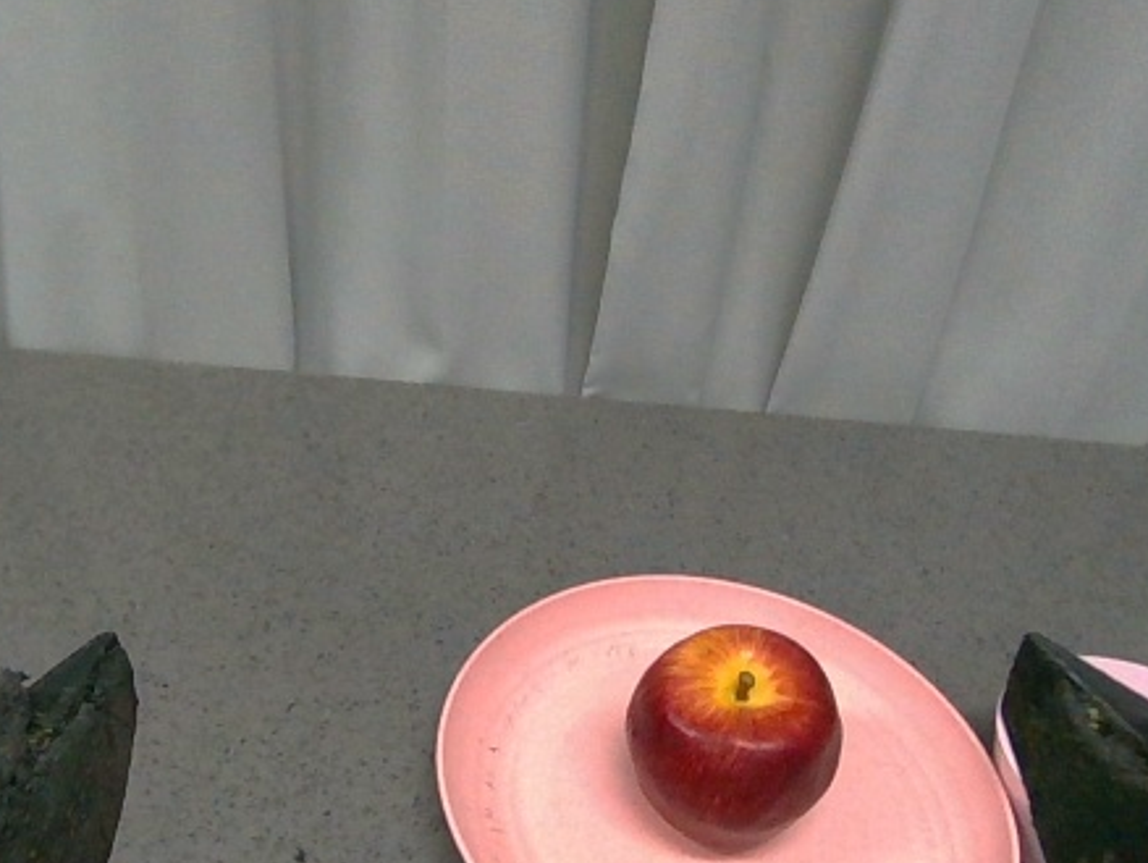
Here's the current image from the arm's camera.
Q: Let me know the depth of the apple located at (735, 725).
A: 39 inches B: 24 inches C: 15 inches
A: C: 15 inches
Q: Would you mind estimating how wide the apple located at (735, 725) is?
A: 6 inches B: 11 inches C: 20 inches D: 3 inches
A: D: 3 inches
